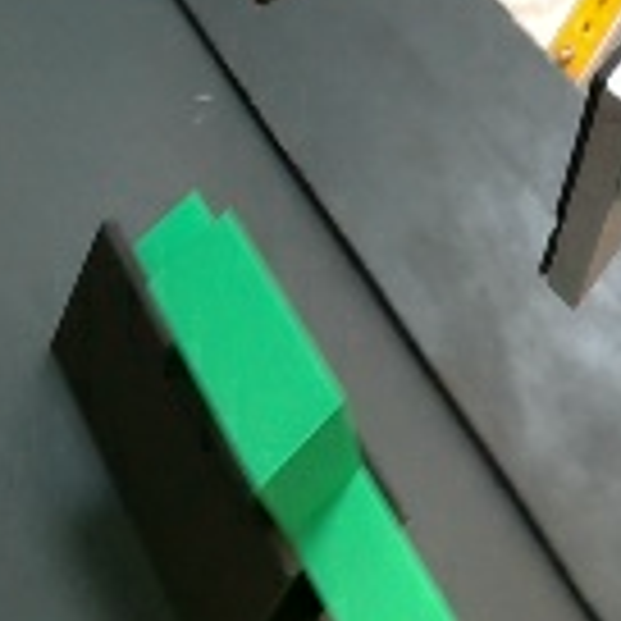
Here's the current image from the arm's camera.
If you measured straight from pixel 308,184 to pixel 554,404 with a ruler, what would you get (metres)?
roughly 0.199 metres
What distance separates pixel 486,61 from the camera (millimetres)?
roughly 524 millimetres
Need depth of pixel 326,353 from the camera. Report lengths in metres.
roughly 0.397 metres
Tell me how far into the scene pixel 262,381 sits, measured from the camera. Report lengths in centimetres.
roughly 20.6 centimetres
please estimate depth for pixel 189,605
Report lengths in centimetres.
roughly 24.6 centimetres
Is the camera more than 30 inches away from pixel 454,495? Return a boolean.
false
